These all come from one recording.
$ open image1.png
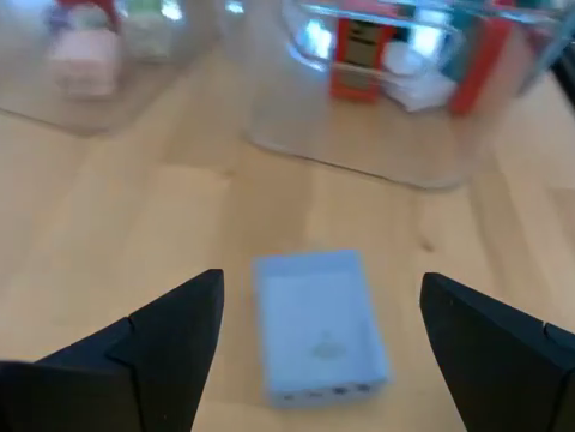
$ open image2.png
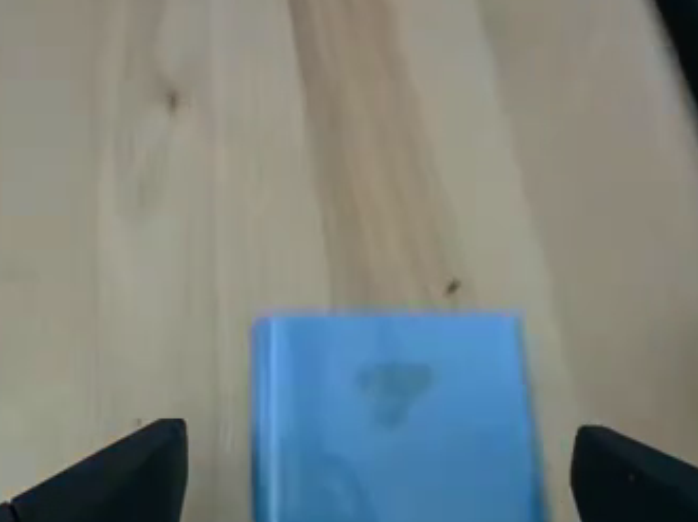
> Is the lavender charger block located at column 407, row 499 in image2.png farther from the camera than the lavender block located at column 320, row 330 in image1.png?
No
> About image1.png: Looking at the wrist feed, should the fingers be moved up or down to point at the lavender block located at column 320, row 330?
Down
